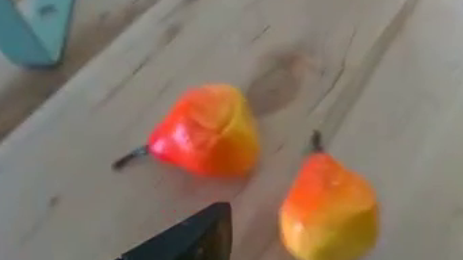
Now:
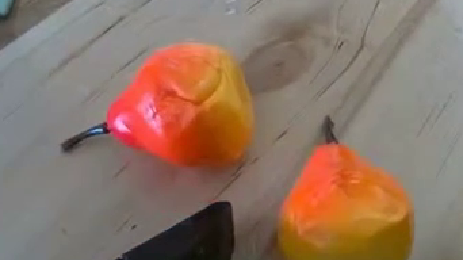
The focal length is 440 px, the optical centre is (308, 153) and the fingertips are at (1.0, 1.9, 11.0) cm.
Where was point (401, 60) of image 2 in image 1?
[374, 81]
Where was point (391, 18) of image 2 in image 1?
[365, 45]
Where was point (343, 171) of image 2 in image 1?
[327, 175]
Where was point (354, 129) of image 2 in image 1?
[336, 141]
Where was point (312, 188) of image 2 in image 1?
[305, 189]
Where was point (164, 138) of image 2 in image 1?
[193, 158]
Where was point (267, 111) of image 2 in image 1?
[267, 129]
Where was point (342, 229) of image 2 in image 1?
[327, 217]
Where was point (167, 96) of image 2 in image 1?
[194, 128]
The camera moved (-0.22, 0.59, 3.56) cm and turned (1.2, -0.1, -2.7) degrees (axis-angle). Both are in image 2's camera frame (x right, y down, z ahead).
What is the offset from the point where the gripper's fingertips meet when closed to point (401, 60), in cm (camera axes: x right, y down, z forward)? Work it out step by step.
In image 1: (374, 81)
Lens distortion: small
With the camera's turn undone = (374, 81) rotated by (-1.2, 0.1, 2.7) degrees = (378, 94)
Shift in y = 94 − 60 = 34 px
Pixels from centre = 94 − 153 = -59 px
Depth = (focal length × move down − pixels from centre × move ahead) ÷ shift = (440 × 0.59 − (-59) × 3.56) ÷ 34 = (259.6 − (-210.04)) ÷ 34 = 469.64 ÷ 34 = 13.8 cm
Right of the camera = (x − centre x) × depth ÷ focal length = (401 − 308) × 13.8 ÷ 440 = 2.9 cm
Down from the camera = (y − centre y) × depth ÷ focal length = (60 − 153) × 13.8 ÷ 440 = -2.9 cm
From the fingertips = (right, down, depth) − fingertips = (2.9, -2.9, 13.8) − (1.0, 1.9, 11.0) = (1.9, -4.8, 2.8) cm
If I closed now, would that point be between the fingertips? no
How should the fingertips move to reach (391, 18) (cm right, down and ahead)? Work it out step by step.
In image 1: (365, 45)
Lens distortion: small
With the camera's turn undone = (365, 45) rotated by (-1.2, 0.1, 2.7) degrees = (370, 57)
Shift in y = 57 − 18 = 39 px
Pixels from centre = 57 − 153 = -96 px
Depth = (focal length × move down − pixels from centre × move ahead) ÷ shift = (440 × 0.59 − (-96) × 3.56) ÷ 39 = (259.6 − (-341.76)) ÷ 39 = 601.36 ÷ 39 = 15.4 cm
Right of the camera = (x − centre x) × depth ÷ focal length = (391 − 308) × 15.4 ÷ 440 = 2.9 cm
Down from the camera = (y − centre y) × depth ÷ focal length = (18 − 153) × 15.4 ÷ 440 = -4.7 cm
From the fingertips = (right, down, depth) − fingertips = (2.9, -4.7, 15.4) − (1.0, 1.9, 11.0) = (1.9, -6.6, 4.4) cm
If I closed now, would that point be between the fingertips? no
